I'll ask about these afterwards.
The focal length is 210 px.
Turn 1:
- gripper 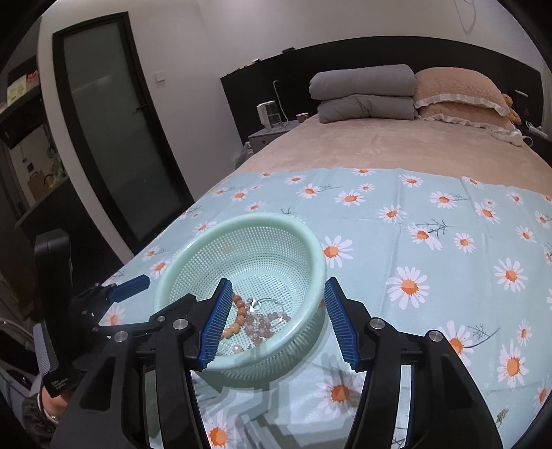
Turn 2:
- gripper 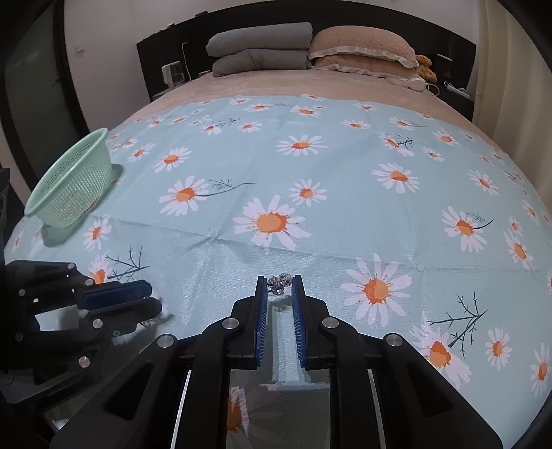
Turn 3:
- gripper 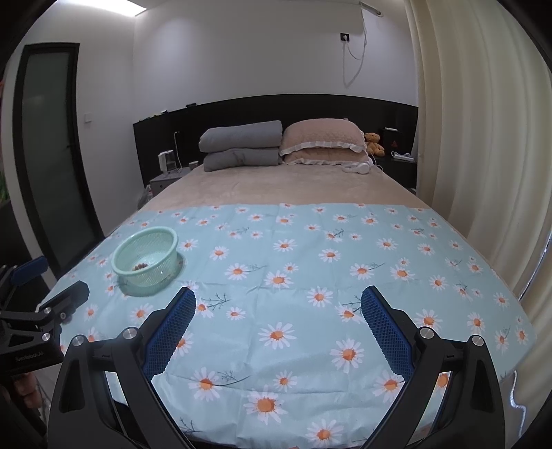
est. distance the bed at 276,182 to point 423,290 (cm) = 93
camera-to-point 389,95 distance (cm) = 156
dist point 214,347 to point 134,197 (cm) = 237
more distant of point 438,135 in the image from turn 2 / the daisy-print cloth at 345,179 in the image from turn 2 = point 438,135 in the image from turn 2
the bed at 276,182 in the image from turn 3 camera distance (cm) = 116
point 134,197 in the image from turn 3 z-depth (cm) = 204
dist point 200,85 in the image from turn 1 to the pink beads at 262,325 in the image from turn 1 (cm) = 210
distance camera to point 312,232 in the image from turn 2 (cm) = 17
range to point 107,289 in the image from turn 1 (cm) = 17
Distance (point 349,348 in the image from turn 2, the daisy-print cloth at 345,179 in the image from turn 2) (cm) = 19
